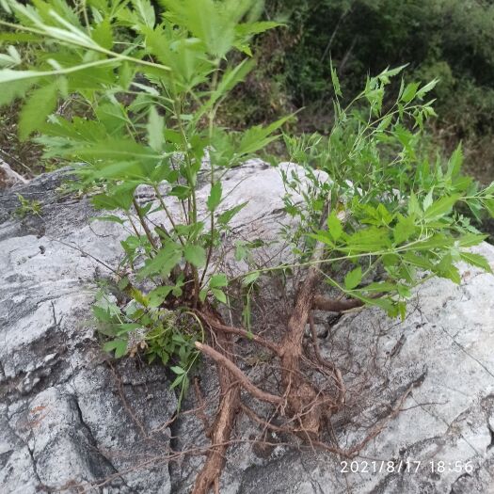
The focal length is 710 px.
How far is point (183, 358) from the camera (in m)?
1.01
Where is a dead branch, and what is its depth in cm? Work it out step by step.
Pixel: (239, 374)
Endpoints: (196, 342), (279, 404)
Apparent span = sqrt((279 - 196)**2 + (404 - 342)**2) = 104 px
Real span ~ 13.7 cm
Distance = focal length * real span / apparent span = 710 * 13.7 / 104 = 93.5 cm
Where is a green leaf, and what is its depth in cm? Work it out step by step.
Pixel: (37, 110)
Endpoints: (20, 137), (54, 84)
Apparent span = sqrt((54 - 20)**2 + (137 - 84)**2) = 63 px
Real span ~ 6.3 cm
Distance = focal length * real span / apparent span = 710 * 6.3 / 63 = 71.0 cm
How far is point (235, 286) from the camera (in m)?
1.08
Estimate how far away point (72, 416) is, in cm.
99.8
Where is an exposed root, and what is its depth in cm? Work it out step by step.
Pixel: (220, 423)
Endpoints: (205, 493), (230, 335)
Apparent span = sqrt((230 - 205)**2 + (493 - 335)**2) = 160 px
Real span ~ 21.2 cm
Distance = focal length * real span / apparent span = 710 * 21.2 / 160 = 94.1 cm
